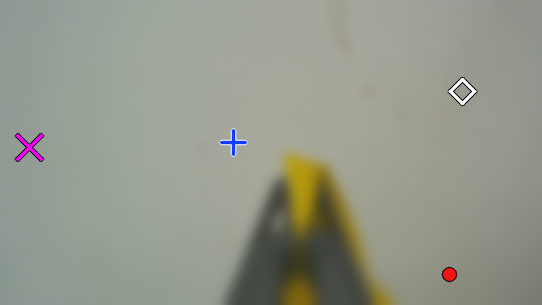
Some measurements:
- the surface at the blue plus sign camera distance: 366 mm
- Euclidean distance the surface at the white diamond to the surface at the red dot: 230 mm
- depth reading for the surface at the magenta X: 363 mm
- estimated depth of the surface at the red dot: 427 mm
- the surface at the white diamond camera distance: 380 mm
